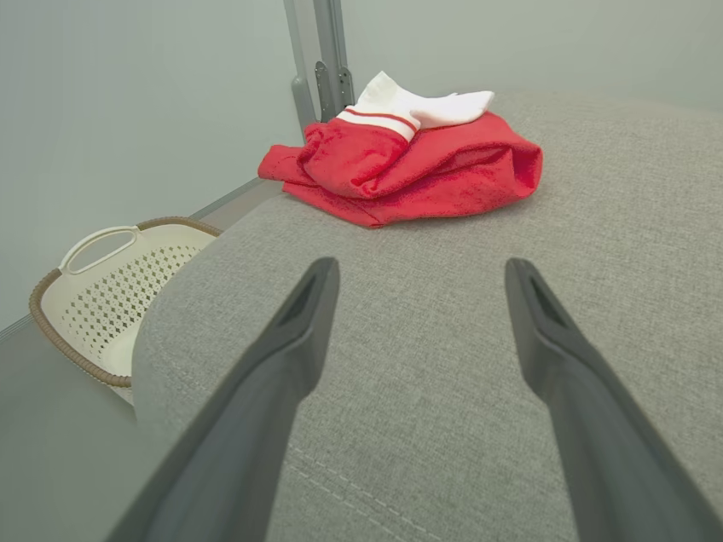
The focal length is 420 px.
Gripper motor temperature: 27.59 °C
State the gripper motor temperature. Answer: 27.59 °C
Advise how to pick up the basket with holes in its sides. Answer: Grip it by its handle or rim.
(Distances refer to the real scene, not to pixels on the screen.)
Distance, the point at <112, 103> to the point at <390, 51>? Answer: It comes to 491 millimetres.
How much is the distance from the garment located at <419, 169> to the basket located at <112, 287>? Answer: It's about 515 millimetres.
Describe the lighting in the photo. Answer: Even and soft, without harsh shadows.
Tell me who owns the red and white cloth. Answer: Can't tell from the photo.
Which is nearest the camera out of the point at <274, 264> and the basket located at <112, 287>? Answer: The point at <274, 264> is closest.
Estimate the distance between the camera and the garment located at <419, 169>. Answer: I'd say 243 millimetres.
